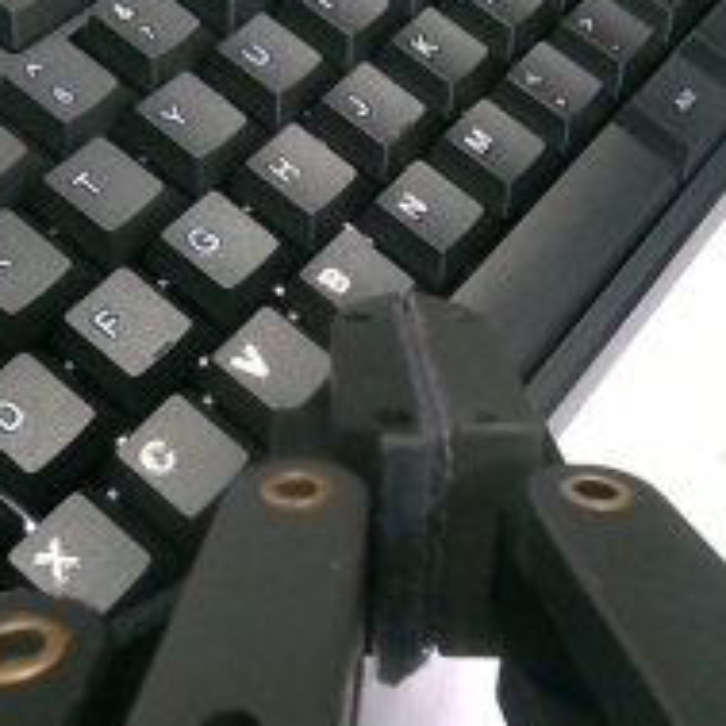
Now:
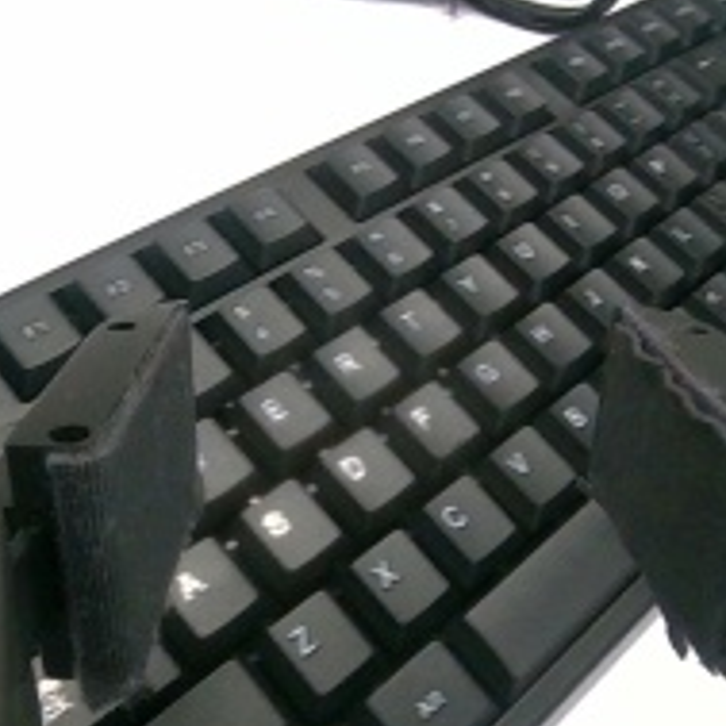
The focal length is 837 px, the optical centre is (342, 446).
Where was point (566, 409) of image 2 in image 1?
[323, 271]
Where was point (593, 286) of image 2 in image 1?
[358, 88]
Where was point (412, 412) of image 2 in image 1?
[93, 318]
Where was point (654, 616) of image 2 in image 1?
hidden
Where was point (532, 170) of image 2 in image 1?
out of view
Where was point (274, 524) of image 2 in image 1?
out of view
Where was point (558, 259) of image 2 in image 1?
[306, 58]
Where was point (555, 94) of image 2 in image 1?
out of view
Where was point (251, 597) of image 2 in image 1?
out of view
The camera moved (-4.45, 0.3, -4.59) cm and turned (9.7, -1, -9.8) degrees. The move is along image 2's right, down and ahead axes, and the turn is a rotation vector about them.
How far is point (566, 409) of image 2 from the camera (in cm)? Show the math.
Same point in image 1: (323, 271)
Lens distortion: small
Without the rotation = (323, 271) rotated by (-9.7, 1, 9.8) degrees = (355, 415)
Shift in x = 355 − 566 = -211 px
Pixels from centre = 355 − 342 = 13 px
Depth = (focal length × move right − pixels from centre × move ahead) / shift = (837 × (-4.45) − 13 × (-4.59)) / (-211) = (-3724.65 − (-59.67)) / (-211) = -3664.98 / (-211) = 17.4 cm
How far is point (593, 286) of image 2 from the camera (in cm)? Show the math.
Same point in image 1: (358, 88)
Lens distortion: small
Without the rotation = (358, 88) rotated by (-9.7, 1, 9.8) degrees = (417, 253)
Shift in x = 417 − 593 = -176 px
Pixels from centre = 417 − 342 = 75 px
Depth = (focal length × move right − pixels from centre × move ahead) / shift = (837 × (-4.45) − 75 × (-4.59)) / (-176) = (-3724.65 − (-344.25)) / (-176) = -3380.4 / (-176) = 19.2 cm
